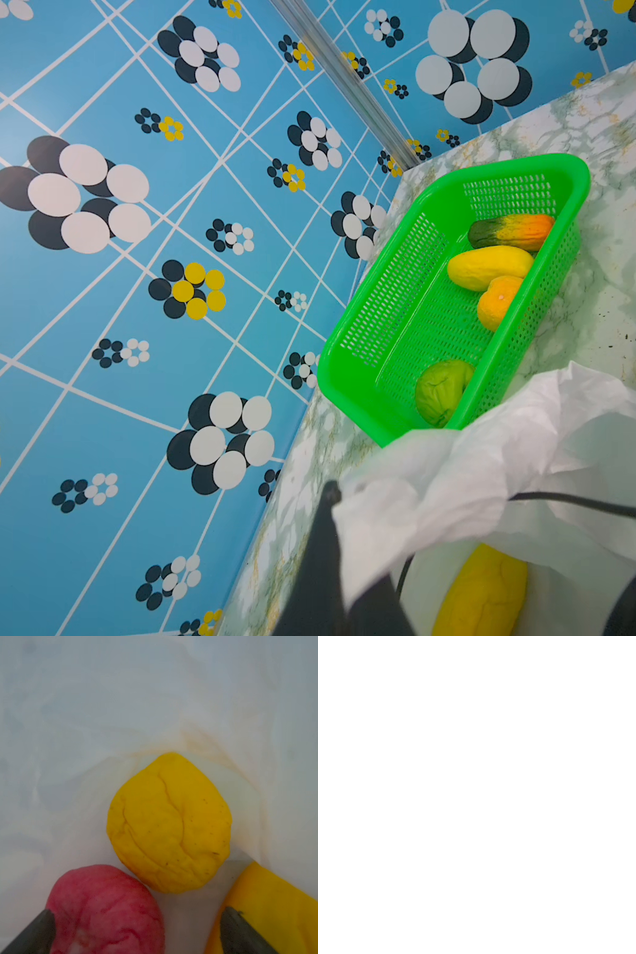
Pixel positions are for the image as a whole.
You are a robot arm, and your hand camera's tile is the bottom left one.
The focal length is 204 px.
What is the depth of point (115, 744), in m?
0.213
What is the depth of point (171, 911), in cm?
14.4
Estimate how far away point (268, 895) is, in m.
0.109
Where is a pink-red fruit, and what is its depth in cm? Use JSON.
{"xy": [106, 926], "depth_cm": 9.4}
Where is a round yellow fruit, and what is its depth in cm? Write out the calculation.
Pixel: (170, 821)
Edges: (126, 782), (216, 871)
Apparent size = sqrt((216 - 126)^2 + (871 - 782)^2) = 127 px
Actual size: about 6.5 cm
Depth = focal length * actual size / apparent size = 204 * 6.5 / 127 = 10.4 cm
